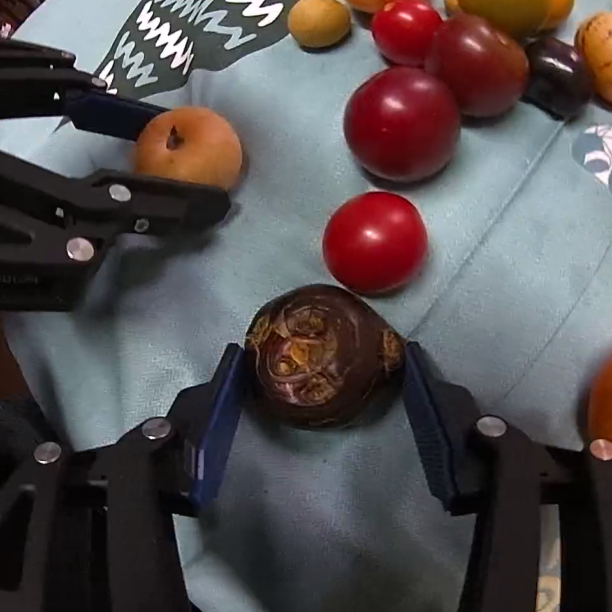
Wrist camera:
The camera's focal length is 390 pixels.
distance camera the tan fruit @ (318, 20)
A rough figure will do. The picture puts the tan fruit @ (318, 20) at a depth of 6 inches.
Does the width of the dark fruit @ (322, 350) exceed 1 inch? yes
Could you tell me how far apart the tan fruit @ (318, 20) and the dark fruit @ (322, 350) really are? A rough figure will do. Taking depth into account, the tan fruit @ (318, 20) and the dark fruit @ (322, 350) are 6 inches apart.
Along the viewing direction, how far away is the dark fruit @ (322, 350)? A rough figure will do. The estimated depth of the dark fruit @ (322, 350) from the camera is 4 inches.
